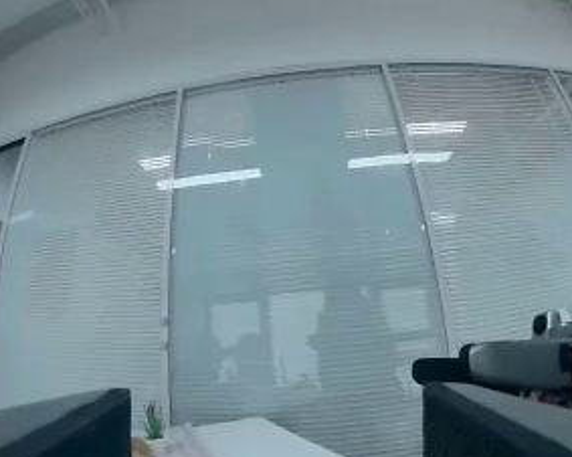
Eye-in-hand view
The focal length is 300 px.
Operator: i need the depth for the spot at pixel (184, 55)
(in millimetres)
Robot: ~1639 mm
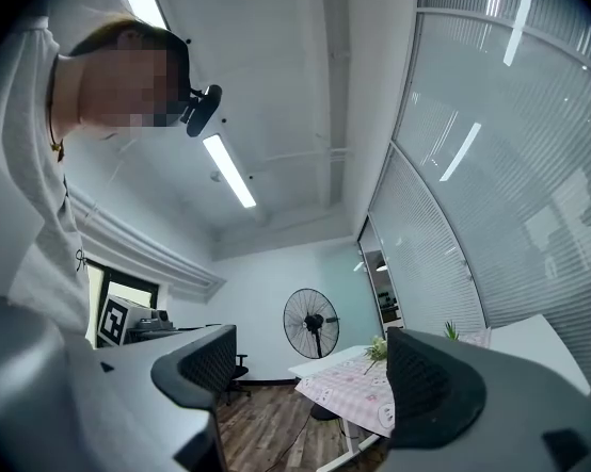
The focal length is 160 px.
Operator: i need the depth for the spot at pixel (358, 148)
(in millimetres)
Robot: ~2005 mm
